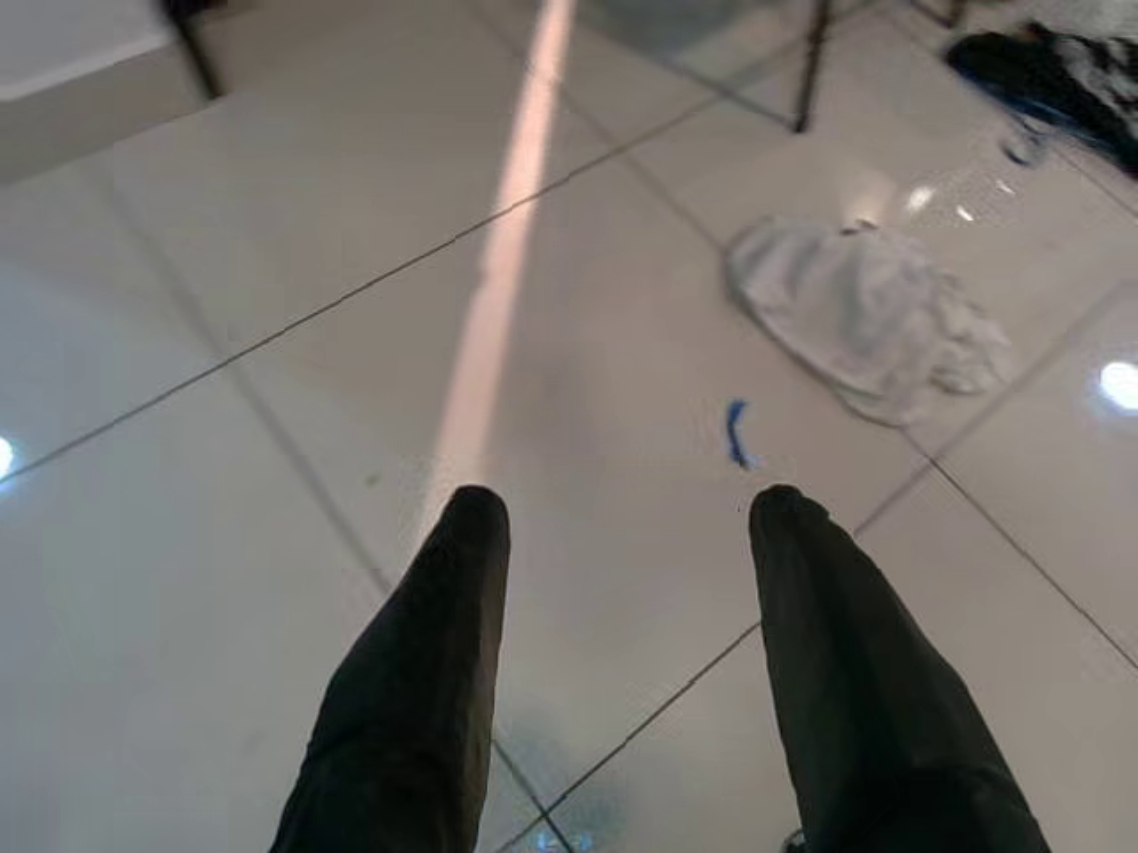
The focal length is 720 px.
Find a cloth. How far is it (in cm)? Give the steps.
Position in the image: (882, 324)
Edges: (767, 218), (956, 391)
Size in the image = √((956 - 767)² + (391 - 218)²) = 256 px
Real size ≈ 31.0 cm
Depth = focal length · real size / size in the image = 720 · 31.0 / 256 = 87.2 cm
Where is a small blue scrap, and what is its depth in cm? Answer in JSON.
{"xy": [737, 452], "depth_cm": 80.5}
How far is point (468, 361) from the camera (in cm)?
81.8
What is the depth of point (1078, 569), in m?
0.79
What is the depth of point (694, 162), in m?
0.97
